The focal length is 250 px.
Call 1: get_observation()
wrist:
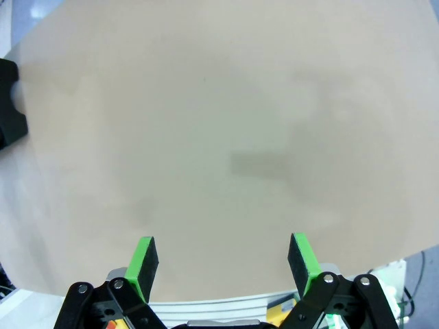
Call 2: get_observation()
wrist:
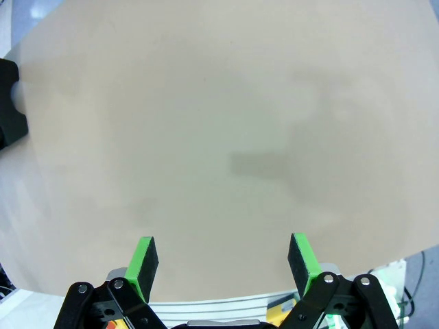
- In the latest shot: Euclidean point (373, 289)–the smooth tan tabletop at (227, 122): 10.7 inches
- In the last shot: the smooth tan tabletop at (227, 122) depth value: 12.6 inches
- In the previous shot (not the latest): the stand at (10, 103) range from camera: 13.7 inches
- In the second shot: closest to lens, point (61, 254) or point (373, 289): point (373, 289)
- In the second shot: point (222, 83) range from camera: 12.2 inches
